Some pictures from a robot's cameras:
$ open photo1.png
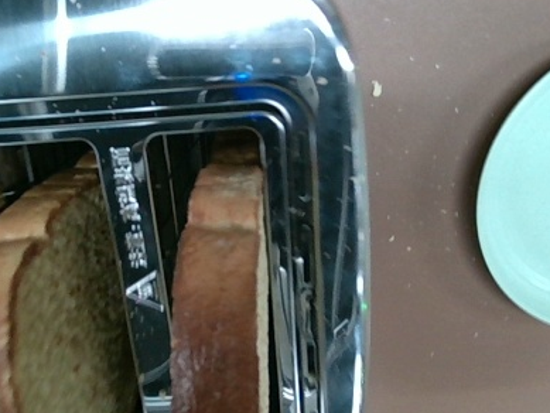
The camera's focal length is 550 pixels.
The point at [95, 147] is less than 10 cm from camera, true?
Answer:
No
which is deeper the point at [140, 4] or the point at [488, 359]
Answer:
The point at [488, 359]
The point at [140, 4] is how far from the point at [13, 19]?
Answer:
About 3.6 cm
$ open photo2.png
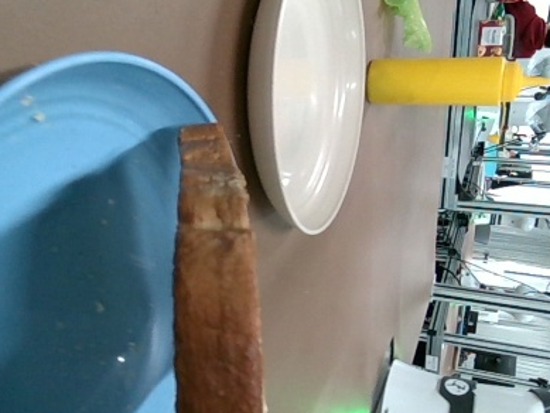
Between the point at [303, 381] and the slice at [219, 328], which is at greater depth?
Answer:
The point at [303, 381]
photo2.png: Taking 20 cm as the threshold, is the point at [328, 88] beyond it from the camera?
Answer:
Yes
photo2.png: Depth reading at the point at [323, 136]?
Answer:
About 44.9 cm
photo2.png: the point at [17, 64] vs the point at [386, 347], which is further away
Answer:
The point at [386, 347]
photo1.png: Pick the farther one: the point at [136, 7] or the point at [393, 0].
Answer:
The point at [393, 0]
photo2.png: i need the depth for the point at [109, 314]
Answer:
About 21.6 cm
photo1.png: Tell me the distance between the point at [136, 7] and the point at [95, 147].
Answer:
About 4.3 cm
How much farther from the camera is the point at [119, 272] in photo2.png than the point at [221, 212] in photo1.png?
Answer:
8.3 cm
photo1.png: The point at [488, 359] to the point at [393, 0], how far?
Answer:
About 26.5 cm
